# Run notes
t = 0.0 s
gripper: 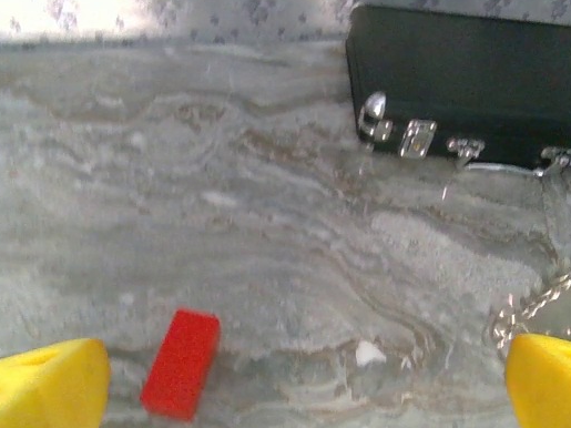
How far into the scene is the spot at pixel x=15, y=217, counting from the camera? approximately 14.2 inches
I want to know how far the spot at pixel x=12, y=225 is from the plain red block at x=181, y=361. approximately 7.7 inches
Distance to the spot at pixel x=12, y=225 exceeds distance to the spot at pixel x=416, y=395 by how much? approximately 2.4 inches
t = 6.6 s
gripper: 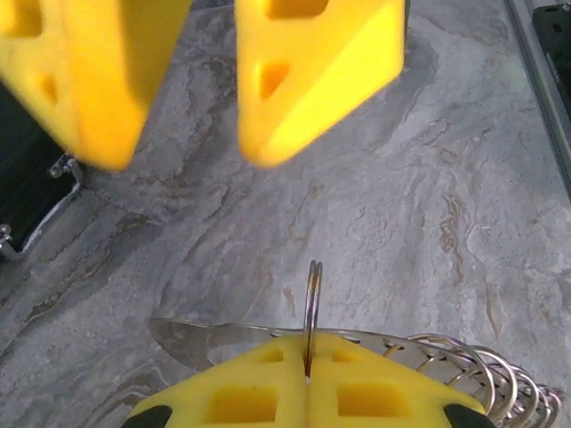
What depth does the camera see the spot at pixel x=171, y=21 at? approximately 4.3 inches
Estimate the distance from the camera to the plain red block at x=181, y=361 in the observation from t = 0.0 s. approximately 10.6 inches
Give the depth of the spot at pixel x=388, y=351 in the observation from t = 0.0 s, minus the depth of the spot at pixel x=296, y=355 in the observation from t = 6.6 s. 9.2 inches
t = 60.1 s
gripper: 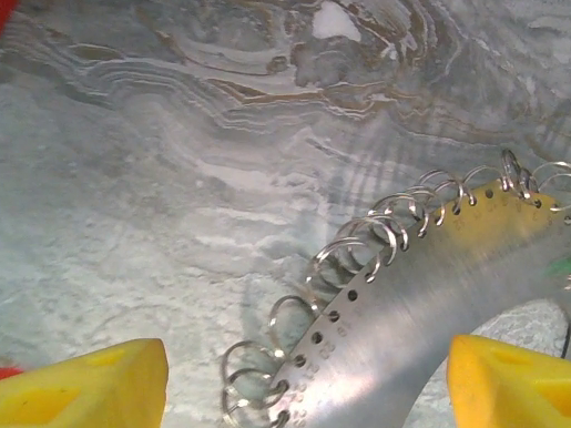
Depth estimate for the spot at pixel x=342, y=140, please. approximately 6.8 inches
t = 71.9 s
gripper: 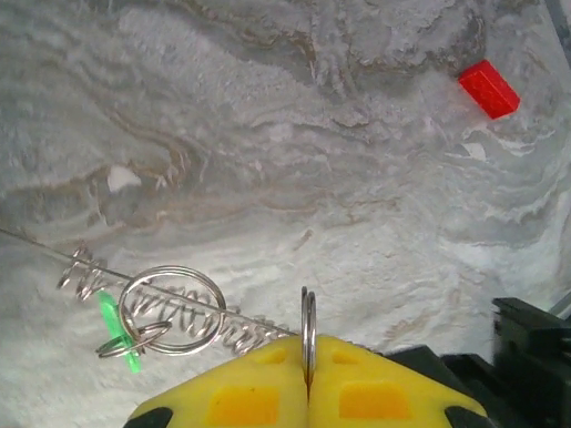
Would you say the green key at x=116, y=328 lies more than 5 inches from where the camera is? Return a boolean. true
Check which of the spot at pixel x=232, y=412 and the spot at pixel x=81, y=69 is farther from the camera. the spot at pixel x=81, y=69
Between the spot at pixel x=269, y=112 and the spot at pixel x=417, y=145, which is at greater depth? the spot at pixel x=417, y=145
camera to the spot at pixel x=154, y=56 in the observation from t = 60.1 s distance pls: approximately 6.1 inches
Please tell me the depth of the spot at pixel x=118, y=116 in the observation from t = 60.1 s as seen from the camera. approximately 5.9 inches
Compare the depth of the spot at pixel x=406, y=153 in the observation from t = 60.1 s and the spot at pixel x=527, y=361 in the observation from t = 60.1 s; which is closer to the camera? the spot at pixel x=527, y=361 in the observation from t = 60.1 s
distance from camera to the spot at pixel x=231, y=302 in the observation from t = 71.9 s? approximately 13.1 inches
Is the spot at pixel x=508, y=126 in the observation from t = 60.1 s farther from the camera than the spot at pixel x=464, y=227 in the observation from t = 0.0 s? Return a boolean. false
